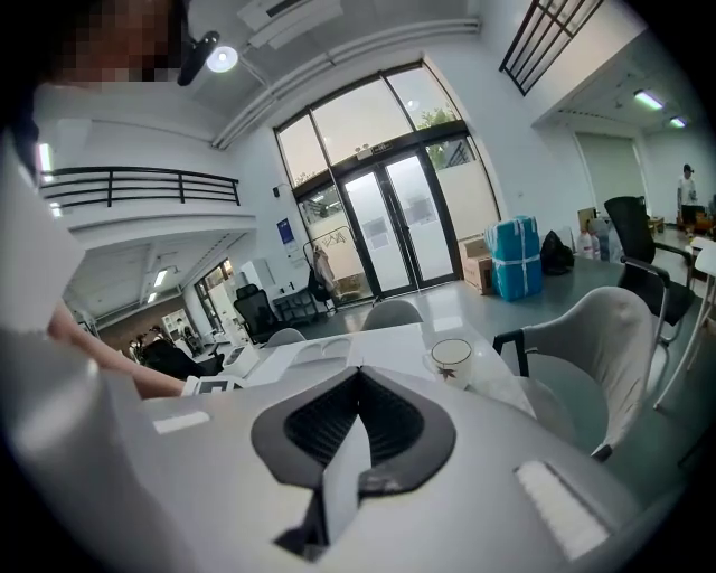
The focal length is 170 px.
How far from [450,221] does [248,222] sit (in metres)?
3.78

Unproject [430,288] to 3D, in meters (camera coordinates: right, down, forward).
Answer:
(1.214, 0.065, 2.853)

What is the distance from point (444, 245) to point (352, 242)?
61.66 inches

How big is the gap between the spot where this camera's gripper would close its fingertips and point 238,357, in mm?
769

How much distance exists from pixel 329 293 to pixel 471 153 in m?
3.45

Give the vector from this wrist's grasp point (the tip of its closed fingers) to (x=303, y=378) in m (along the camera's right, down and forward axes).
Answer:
(-0.130, 0.172, 0.254)

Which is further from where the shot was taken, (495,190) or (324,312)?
(324,312)

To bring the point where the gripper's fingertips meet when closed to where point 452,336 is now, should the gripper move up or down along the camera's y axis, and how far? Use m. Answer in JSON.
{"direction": "down", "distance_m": 0.099}

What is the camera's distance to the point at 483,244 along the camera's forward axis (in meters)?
2.01

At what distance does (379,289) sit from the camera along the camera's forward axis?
3.14m

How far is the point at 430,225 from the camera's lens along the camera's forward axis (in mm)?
2588

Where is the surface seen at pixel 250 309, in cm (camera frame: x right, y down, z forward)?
(-159.3, 35.8, 215.8)

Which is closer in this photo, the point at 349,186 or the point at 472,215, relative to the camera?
the point at 472,215

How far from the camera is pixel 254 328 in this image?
2125 millimetres

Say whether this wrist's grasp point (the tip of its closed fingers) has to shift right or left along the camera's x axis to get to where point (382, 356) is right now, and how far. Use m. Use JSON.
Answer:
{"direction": "right", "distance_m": 0.070}

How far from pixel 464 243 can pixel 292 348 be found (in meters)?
2.46

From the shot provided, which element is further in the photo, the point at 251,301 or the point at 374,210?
the point at 374,210

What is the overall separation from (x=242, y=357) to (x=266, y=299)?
199.0 centimetres

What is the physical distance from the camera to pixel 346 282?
10.613ft

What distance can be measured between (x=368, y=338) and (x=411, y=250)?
2.45 m

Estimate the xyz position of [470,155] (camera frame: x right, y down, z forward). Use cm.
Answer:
(177.4, -210.5, 206.0)

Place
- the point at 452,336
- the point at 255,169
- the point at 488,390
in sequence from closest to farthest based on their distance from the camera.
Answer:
the point at 488,390 < the point at 452,336 < the point at 255,169

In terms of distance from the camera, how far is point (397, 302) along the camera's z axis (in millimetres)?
790

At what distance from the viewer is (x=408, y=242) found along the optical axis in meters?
2.76

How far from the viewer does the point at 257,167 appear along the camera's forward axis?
2770mm

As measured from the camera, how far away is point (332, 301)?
11.235 ft

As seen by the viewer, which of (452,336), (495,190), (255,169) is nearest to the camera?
(452,336)
